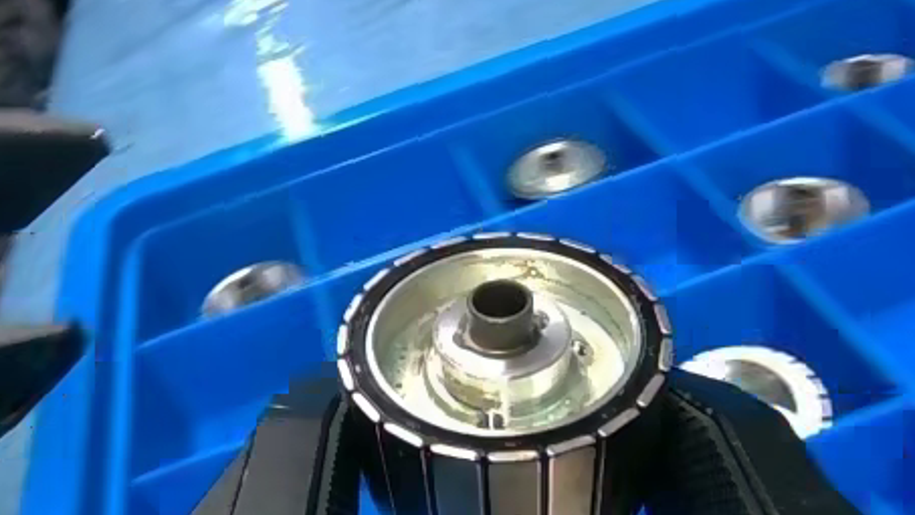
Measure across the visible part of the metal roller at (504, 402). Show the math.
Physical span ≈ 3.1 cm
Edges: (352, 402), (659, 402)
Span in the image = 659 - 352 = 307 px
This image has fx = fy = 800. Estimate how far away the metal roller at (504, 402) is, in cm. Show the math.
Distance from the camera = focal length × physical span / span in the image = 800 × 3.1 / 307 = 8.1 cm
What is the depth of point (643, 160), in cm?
24.0
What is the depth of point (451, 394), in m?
0.09
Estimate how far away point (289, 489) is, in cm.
7.1
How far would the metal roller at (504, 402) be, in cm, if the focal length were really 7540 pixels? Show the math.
Distance from the camera = focal length × physical span / span in the image = 7540 × 3.1 / 307 = 76.1 cm
